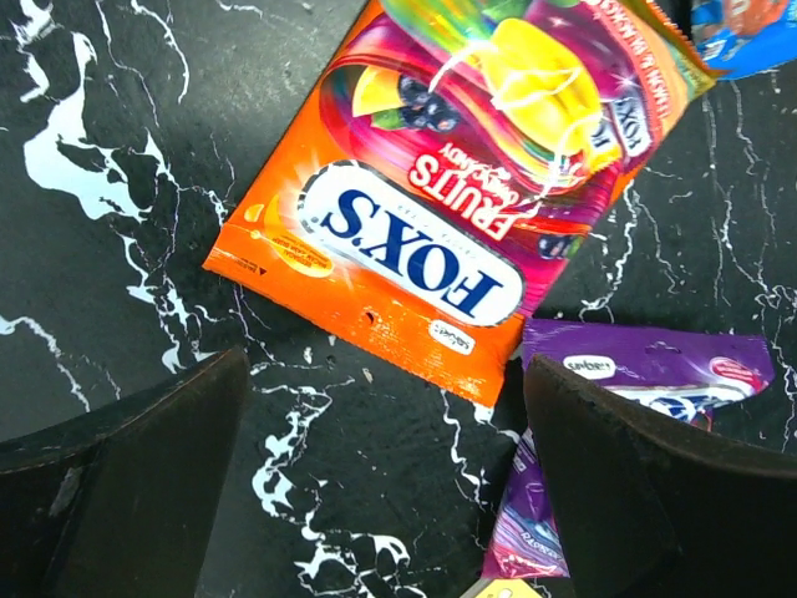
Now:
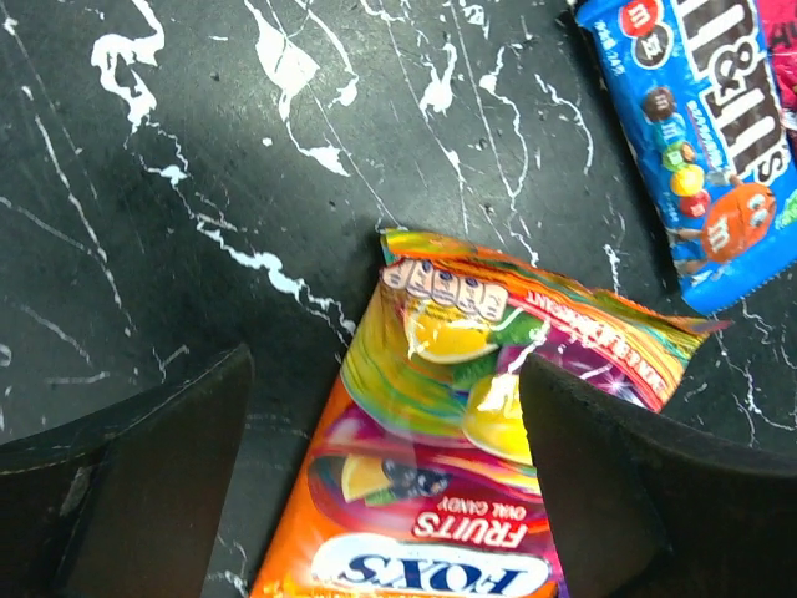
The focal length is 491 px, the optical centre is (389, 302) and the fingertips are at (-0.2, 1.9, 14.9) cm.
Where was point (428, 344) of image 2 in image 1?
out of view
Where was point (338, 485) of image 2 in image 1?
[349, 98]
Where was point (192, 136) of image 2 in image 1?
out of view
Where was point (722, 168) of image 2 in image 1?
out of view
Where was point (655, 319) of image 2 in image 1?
[672, 36]
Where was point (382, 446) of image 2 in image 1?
[403, 59]
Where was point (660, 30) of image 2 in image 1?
out of view
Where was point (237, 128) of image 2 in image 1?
out of view
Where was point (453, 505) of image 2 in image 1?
[454, 156]
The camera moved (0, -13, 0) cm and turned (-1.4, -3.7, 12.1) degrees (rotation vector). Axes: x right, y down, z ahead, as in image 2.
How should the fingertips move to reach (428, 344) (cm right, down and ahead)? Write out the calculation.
Same point in image 1: out of view, so can't triangulate
Depth by eye ≈ 14.9 cm
Right of the camera = (x − centre x) × depth / focal length = (428 − 389) × 14.9 / 491 = 1.2 cm
Down from the camera = (y − centre y) × depth / focal length = (344 − 302) × 14.9 / 491 = 1.3 cm
Offset = (right, down, depth) − fingertips = (1.2, 1.3, 14.9) − (-0.2, 1.9, 14.9) = (1.4, -0.6, 0.0) cm
Between the fingers? yes
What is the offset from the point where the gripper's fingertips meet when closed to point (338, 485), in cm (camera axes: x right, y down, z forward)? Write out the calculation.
Same point in image 1: (349, 98)
Lens distortion: small
Without the rotation = (349, 98) rotated by (1.4, 3.7, -12.1) degrees = (337, 95)
Disparity in y = 95 − 485 = -390 px
Pixels from centre = 95 − 302 = -207 px
Depth = (focal length × move down − pixels from centre × move ahead) / disparity = (491 × (-13) − (-207) × 0) / (-390) = (-6383 − 0) / (-390) = -6383 / (-390) = 16.4 cm
Right of the camera = (x − centre x) × depth / focal length = (338 − 389) × 16.4 / 491 = -1.7 cm
Down from the camera = (y − centre y) × depth / focal length = (485 − 302) × 16.4 / 491 = 6.1 cm
Offset = (right, down, depth) − fingertips = (-1.7, 6.1, 16.4) − (-0.2, 1.9, 14.9) = (-1.5, 4.2, 1.5) cm
Between the fingers? no
